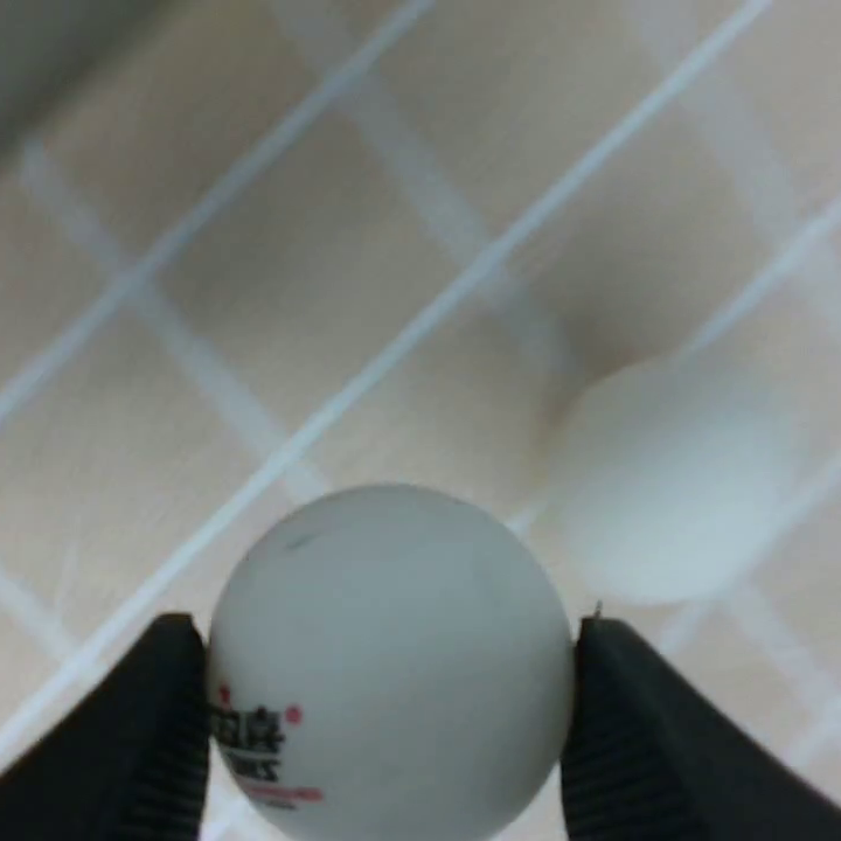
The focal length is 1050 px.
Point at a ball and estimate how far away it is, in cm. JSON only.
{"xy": [389, 679], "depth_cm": 9.7}
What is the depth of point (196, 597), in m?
0.182
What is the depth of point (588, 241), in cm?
18.7
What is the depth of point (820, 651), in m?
0.208
